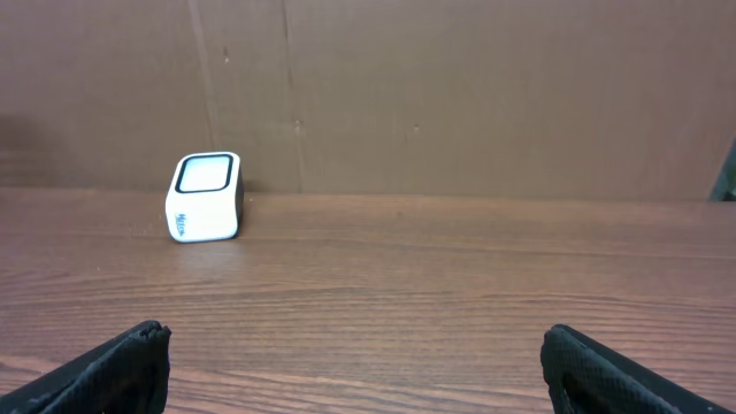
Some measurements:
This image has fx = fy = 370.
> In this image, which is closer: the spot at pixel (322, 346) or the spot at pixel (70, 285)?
the spot at pixel (322, 346)
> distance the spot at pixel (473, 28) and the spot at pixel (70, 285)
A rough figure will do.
about 602 millimeters
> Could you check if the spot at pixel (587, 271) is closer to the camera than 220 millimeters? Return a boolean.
false
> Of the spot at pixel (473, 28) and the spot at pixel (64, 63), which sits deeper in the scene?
the spot at pixel (64, 63)
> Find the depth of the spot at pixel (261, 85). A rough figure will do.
about 585 millimeters
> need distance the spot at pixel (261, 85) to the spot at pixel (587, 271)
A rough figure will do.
about 519 millimeters
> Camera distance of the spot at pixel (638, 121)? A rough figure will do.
about 546 millimeters
